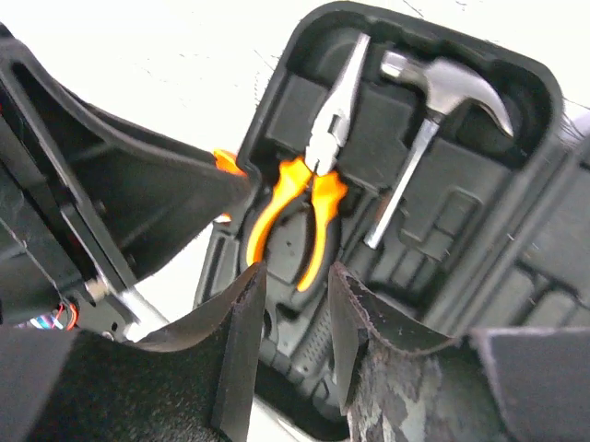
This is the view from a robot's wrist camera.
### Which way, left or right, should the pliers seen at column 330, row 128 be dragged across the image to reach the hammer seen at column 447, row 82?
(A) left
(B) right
B

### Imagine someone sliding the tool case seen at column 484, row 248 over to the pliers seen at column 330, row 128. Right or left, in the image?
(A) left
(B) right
A

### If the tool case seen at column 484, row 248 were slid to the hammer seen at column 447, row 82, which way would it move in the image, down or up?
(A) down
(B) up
B

